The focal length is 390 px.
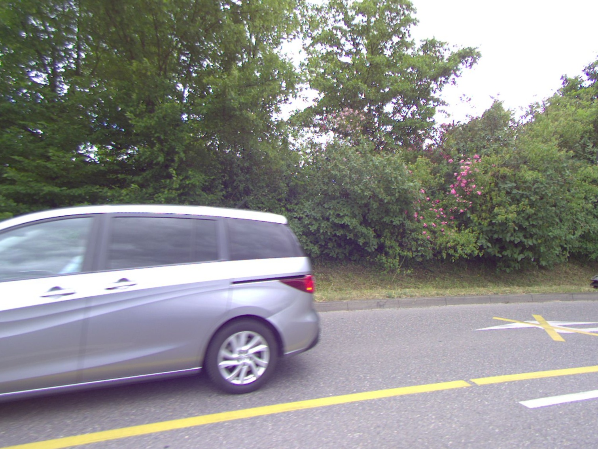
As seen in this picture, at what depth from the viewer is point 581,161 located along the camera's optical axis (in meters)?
9.97

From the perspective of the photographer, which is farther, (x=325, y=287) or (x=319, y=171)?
(x=319, y=171)

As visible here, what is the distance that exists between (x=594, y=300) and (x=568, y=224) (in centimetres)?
238

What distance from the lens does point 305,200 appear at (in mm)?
10696

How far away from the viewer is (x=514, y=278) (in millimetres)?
9959

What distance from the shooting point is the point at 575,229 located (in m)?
9.57

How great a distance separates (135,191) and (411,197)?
235 inches

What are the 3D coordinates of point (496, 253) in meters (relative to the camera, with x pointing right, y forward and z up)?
(4.99, 10.00, -0.71)

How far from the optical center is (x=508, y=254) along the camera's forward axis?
9.66 meters

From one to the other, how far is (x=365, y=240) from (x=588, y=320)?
14.0 ft

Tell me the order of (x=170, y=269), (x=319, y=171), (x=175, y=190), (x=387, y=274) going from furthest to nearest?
(x=319, y=171) → (x=387, y=274) → (x=175, y=190) → (x=170, y=269)

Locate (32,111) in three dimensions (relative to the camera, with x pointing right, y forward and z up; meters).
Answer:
(-4.87, 6.99, 1.98)

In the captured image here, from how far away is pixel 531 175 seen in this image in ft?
27.3

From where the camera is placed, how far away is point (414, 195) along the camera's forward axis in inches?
335

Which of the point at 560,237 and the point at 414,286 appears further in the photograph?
the point at 560,237

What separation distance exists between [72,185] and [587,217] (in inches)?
465

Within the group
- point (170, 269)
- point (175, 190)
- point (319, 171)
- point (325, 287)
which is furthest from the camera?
point (319, 171)

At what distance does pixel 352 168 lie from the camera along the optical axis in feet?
27.5

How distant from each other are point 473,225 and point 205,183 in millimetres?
6444

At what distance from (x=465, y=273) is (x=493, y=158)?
2.81 meters

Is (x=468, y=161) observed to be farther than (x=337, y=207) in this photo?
Yes

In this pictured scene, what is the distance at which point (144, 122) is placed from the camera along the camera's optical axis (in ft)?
22.4

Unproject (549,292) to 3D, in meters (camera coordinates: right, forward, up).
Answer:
(5.10, 8.07, -1.32)
